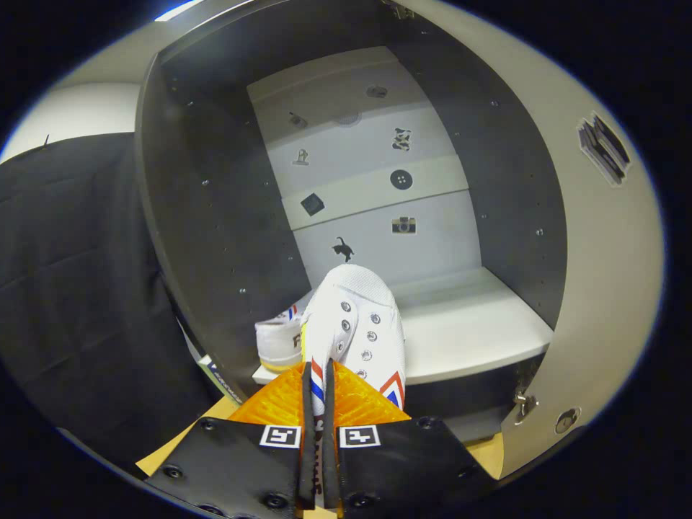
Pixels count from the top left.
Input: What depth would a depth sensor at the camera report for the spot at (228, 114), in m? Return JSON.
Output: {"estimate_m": 0.306}
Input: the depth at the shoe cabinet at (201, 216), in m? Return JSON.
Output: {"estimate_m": 0.222}
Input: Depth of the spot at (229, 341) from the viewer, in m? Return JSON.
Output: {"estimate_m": 0.212}
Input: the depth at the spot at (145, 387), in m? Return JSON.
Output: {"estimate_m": 0.470}
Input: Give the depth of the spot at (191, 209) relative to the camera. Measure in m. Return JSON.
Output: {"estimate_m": 0.209}
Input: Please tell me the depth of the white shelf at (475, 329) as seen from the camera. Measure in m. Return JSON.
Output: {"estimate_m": 0.224}
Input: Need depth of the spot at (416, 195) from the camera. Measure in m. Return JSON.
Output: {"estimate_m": 0.384}
